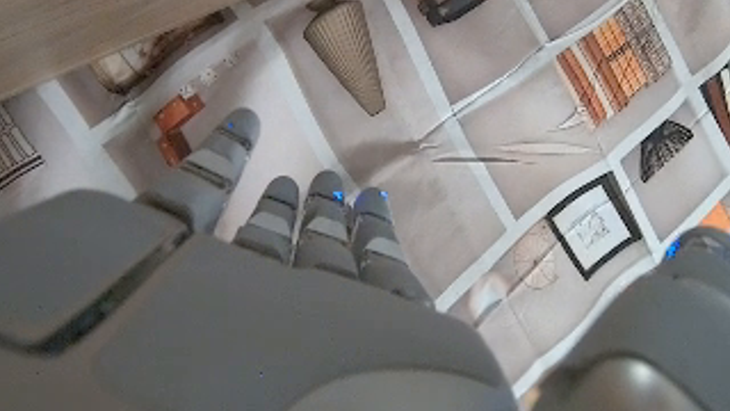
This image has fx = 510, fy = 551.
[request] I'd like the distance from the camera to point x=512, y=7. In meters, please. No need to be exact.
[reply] Approximately 0.62 meters.
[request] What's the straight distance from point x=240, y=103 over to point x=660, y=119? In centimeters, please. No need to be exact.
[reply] Approximately 56 centimeters.
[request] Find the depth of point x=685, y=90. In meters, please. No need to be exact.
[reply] Approximately 0.70 meters.
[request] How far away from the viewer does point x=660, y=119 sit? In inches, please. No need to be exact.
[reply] Approximately 27 inches.
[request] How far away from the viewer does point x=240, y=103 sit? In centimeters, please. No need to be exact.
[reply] Approximately 51 centimeters.
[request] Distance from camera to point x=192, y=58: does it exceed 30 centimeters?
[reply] Yes.
